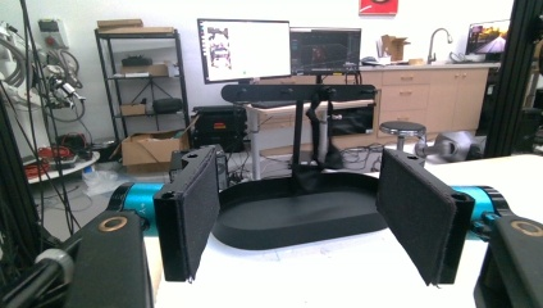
From the lens, the black oval plastic tray at (301, 212) is about 44 cm away.
The distance between the camera and the point at (97, 44) comes out to 246 cm.
Checking the dark stand at (299, 109) against the point at (250, 265), the one with less depth is the point at (250, 265).
